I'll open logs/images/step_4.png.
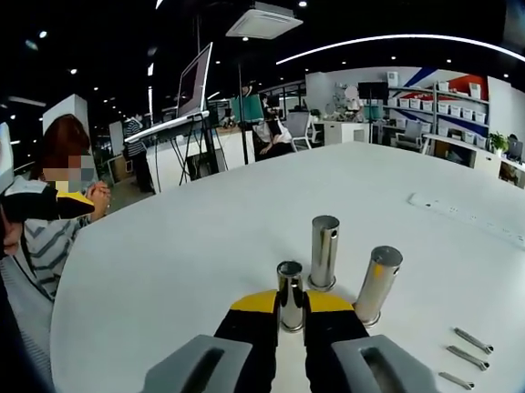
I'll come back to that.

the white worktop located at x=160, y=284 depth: 17 cm.
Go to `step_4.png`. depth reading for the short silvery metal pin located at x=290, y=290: 10 cm.
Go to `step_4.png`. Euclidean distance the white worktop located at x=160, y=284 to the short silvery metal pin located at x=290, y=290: 15 cm.
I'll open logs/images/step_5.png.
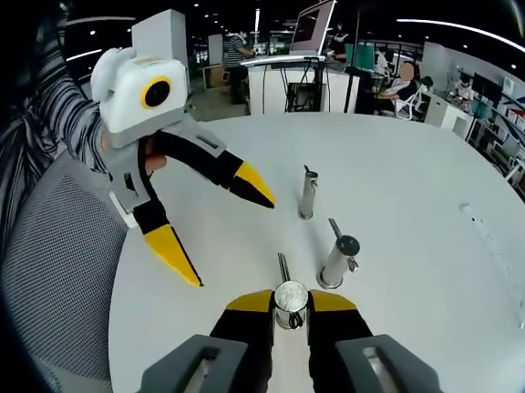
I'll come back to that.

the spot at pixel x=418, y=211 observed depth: 22 cm.
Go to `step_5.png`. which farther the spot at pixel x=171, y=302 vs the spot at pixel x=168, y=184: The spot at pixel x=168, y=184.
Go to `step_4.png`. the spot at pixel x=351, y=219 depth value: 24 cm.
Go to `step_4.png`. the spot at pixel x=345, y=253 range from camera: 18 cm.
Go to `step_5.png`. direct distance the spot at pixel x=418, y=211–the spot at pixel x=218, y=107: 332 cm.
